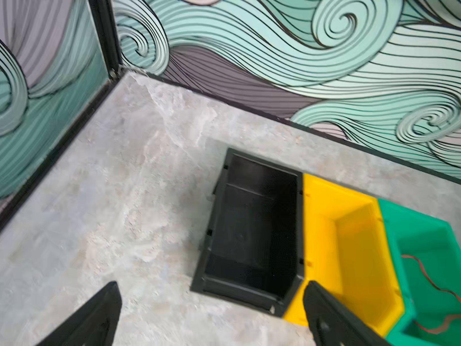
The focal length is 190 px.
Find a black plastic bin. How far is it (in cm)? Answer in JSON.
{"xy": [249, 272], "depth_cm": 29.0}
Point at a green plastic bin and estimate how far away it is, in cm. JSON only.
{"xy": [420, 236], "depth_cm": 31.8}
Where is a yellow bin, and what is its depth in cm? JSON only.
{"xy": [347, 255], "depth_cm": 30.7}
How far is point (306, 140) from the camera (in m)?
0.449
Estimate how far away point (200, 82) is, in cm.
47.3
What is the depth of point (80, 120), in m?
0.403
